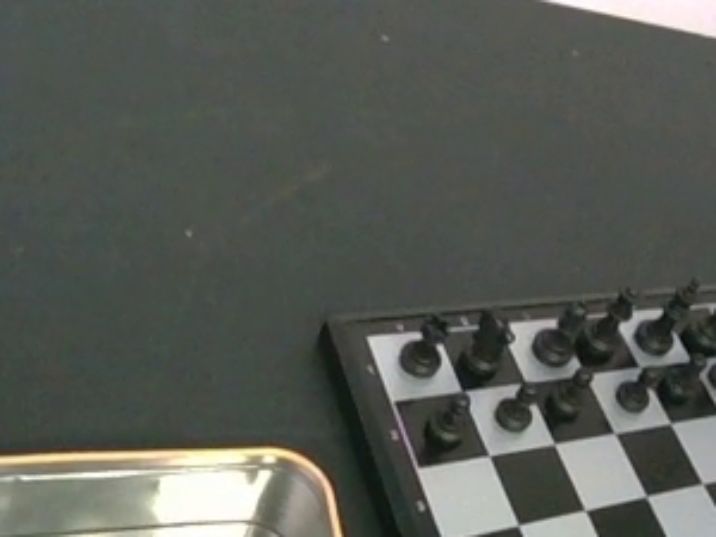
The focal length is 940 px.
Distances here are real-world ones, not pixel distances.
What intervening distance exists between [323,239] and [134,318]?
0.099 meters

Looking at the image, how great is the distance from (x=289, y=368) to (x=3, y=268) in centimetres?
11.9

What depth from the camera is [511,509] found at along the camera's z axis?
1.162 feet

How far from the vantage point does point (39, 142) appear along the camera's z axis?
0.447 metres

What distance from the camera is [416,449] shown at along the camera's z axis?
1.194ft

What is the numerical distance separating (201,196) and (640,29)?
0.387 metres

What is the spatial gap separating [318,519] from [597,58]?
0.436 meters

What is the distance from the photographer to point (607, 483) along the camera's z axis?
0.374 meters

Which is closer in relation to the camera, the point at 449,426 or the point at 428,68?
the point at 449,426

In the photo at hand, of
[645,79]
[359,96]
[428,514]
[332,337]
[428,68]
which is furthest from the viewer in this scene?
[645,79]

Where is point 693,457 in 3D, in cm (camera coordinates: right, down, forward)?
(14.8, 8.3, 39.4)

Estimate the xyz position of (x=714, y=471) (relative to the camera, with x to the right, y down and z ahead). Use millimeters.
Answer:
(157, 90, 392)

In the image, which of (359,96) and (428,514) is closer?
(428,514)

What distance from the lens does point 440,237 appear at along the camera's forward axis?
47.2cm

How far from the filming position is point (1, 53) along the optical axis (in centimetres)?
48.0

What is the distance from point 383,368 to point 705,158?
31.3 centimetres

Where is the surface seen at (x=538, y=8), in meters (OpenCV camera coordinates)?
(0.127, -0.181, 0.656)

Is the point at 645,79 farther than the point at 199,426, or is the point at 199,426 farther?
the point at 645,79

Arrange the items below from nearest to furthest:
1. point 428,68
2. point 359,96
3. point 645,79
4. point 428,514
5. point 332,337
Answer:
point 428,514 → point 332,337 → point 359,96 → point 428,68 → point 645,79

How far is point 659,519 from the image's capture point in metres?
0.368

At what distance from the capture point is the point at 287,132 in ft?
1.627

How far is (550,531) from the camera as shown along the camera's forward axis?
0.352 meters

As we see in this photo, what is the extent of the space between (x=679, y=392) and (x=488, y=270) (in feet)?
0.367
